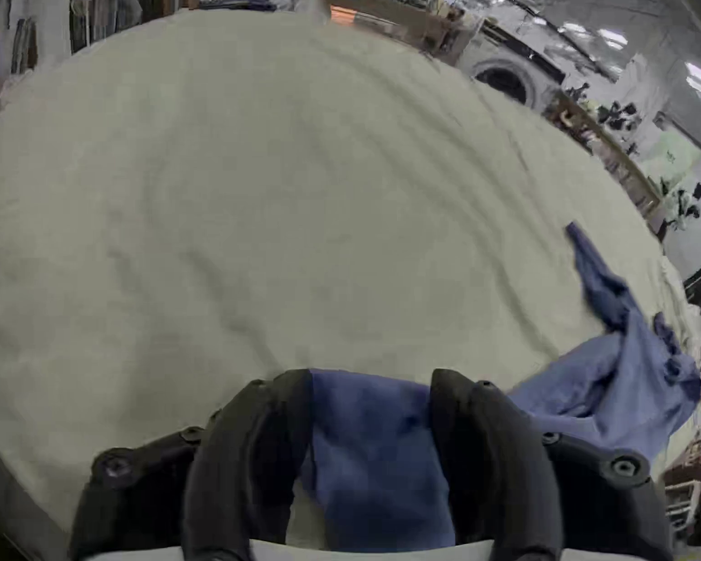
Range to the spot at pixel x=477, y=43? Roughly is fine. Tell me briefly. Close to 82cm.
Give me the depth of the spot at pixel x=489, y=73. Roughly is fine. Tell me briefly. Approximately 95cm.
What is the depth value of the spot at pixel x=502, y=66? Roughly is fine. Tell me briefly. Approximately 89cm.
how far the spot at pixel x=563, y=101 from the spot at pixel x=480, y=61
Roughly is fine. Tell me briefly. Just about 59cm.
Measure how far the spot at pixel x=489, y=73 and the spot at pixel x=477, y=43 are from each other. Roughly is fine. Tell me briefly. Close to 19cm.
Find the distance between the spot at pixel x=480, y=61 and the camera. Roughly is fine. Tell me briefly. Roughly 91cm from the viewpoint.
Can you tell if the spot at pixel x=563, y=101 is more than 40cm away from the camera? yes
